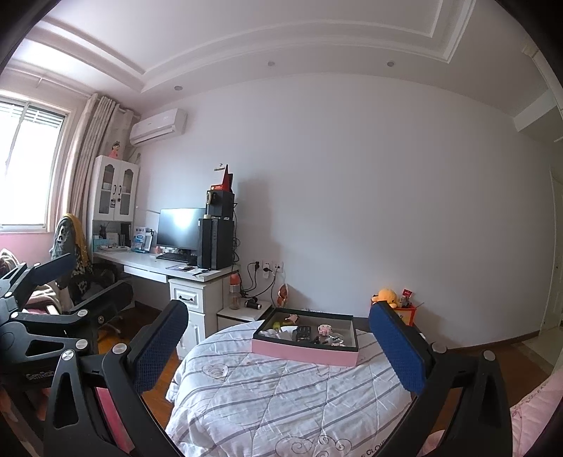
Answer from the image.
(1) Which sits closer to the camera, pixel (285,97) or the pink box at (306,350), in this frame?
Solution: the pink box at (306,350)
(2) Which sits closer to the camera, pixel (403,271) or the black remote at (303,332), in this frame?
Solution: the black remote at (303,332)
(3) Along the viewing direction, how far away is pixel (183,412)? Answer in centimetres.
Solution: 27.9 cm
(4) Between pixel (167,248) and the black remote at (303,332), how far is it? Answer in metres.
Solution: 1.751 m
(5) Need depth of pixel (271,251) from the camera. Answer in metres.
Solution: 1.707 m
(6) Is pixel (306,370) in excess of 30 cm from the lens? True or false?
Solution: true
